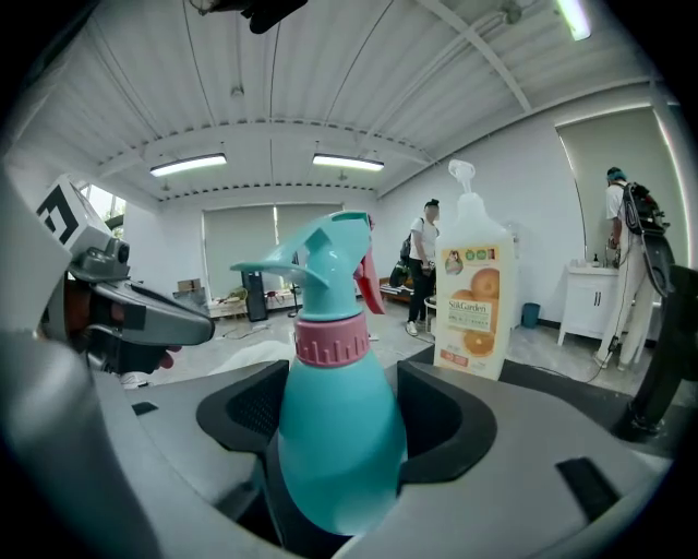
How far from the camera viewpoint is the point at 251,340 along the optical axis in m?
2.087

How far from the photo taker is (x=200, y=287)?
2833mm

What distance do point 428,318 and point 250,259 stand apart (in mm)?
3693

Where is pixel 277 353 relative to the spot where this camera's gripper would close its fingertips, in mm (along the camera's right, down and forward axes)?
(-435, 400, 820)

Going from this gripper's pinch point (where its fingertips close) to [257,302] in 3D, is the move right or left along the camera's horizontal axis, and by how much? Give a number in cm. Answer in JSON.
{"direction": "left", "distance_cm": 177.4}

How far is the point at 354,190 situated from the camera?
3.990 meters

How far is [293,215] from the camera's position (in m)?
3.646

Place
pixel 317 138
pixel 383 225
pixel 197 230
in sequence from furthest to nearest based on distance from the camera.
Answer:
pixel 383 225 > pixel 197 230 > pixel 317 138

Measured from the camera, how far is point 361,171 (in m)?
3.158

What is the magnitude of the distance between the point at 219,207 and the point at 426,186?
443.3 cm

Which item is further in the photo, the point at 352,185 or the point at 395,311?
the point at 352,185

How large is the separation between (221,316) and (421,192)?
4.979 metres

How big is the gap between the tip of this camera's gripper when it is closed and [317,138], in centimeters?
257.9

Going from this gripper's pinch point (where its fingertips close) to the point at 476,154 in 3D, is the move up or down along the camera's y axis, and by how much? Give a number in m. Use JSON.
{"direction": "up", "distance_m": 2.025}

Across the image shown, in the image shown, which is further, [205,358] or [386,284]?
[386,284]

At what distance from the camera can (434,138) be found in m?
2.005

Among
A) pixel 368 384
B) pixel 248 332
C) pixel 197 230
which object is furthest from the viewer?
pixel 197 230

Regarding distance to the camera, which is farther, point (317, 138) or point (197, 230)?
point (197, 230)

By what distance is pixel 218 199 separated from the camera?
2.894 metres

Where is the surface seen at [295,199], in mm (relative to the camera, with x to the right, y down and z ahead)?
(-1256, -1879, 3514)

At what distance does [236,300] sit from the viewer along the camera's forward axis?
10.046ft

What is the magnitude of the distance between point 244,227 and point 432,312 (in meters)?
4.007

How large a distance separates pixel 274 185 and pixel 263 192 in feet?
0.993

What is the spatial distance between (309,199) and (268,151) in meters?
1.584

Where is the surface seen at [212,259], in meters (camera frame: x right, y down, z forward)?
(-3.104, -0.470, 3.099)

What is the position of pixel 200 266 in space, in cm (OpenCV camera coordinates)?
(-336.8, -29.6, 297.9)

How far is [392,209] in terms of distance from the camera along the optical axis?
12.824ft
